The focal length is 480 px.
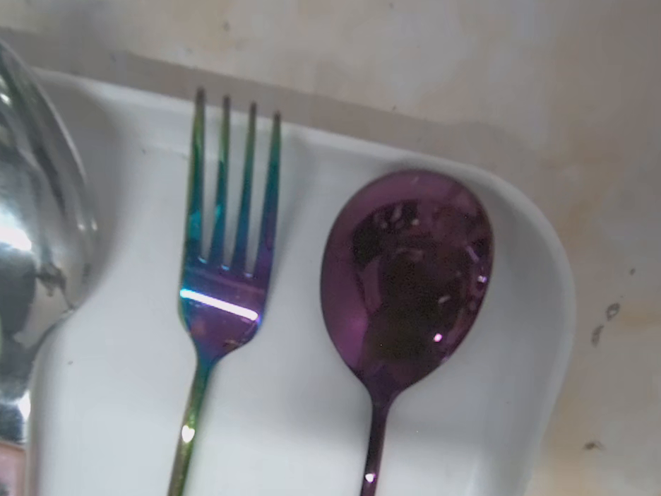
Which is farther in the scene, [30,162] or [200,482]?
[200,482]

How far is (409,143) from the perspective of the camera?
120 millimetres

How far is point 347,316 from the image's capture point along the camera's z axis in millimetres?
112

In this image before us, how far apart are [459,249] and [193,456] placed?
8.8 cm

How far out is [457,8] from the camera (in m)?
0.12

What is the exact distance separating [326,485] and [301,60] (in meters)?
0.10

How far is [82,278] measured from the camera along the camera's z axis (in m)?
0.12

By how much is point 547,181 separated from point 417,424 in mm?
66

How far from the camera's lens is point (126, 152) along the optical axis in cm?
11.7

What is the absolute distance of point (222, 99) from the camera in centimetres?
11.9

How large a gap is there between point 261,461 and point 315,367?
3.0 centimetres

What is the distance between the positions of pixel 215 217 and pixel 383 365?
2.07 inches

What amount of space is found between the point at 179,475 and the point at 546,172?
0.12 meters

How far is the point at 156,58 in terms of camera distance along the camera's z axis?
0.12m

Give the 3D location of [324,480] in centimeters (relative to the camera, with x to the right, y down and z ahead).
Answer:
(-0.2, 6.1, 12.6)

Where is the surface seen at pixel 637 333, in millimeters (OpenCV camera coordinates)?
(78, 21, 120)

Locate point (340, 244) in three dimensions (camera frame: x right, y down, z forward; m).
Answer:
(0.002, 0.000, 0.112)

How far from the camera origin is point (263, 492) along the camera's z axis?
0.13 meters

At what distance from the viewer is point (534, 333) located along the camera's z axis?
11.8cm
